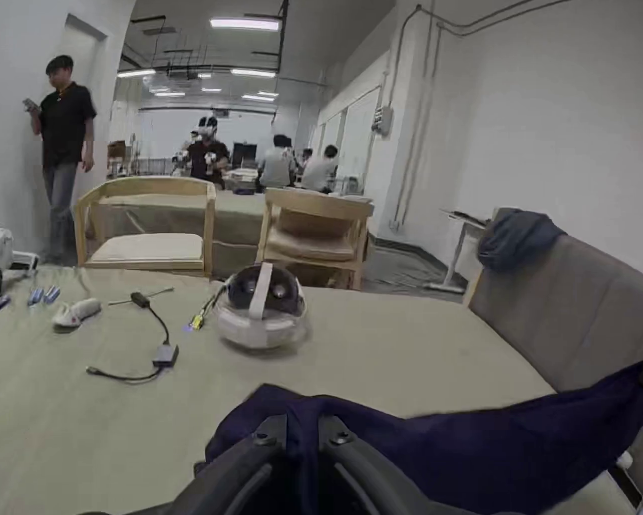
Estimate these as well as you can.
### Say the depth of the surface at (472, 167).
2856 mm

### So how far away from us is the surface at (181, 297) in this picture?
677 mm

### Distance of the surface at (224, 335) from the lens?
530 mm

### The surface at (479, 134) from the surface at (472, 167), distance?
397 mm

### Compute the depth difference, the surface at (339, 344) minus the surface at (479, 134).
-2128 mm

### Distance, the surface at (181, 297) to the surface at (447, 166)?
3503 mm

